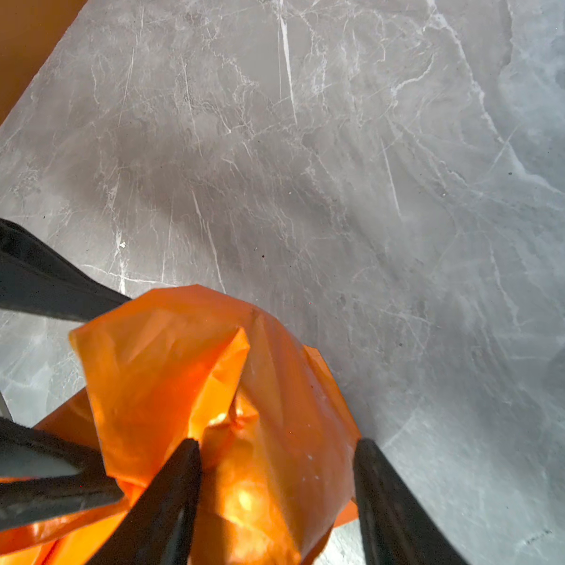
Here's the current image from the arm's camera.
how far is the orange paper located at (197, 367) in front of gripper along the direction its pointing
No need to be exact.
14 mm
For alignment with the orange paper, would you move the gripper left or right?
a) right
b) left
b) left
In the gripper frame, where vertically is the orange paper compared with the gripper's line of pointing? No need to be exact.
20 mm up
